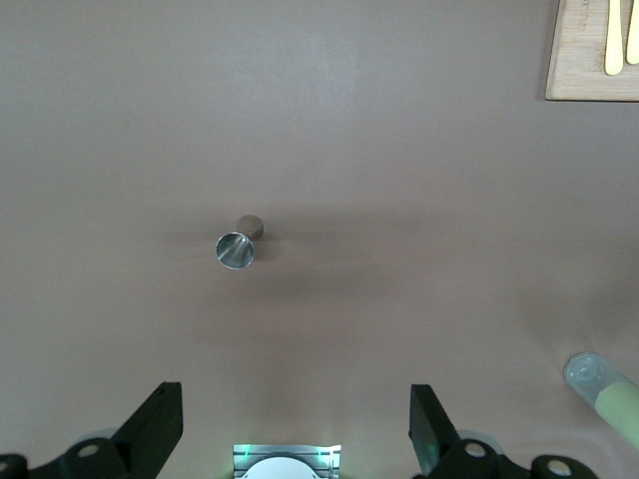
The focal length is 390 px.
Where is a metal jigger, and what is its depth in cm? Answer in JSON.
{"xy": [236, 249], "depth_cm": 47.7}
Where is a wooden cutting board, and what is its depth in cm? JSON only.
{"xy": [577, 77], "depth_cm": 52.0}
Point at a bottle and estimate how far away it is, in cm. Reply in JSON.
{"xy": [595, 379], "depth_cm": 62.3}
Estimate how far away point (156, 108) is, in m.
0.534
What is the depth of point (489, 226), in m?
0.595
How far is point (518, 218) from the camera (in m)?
0.592
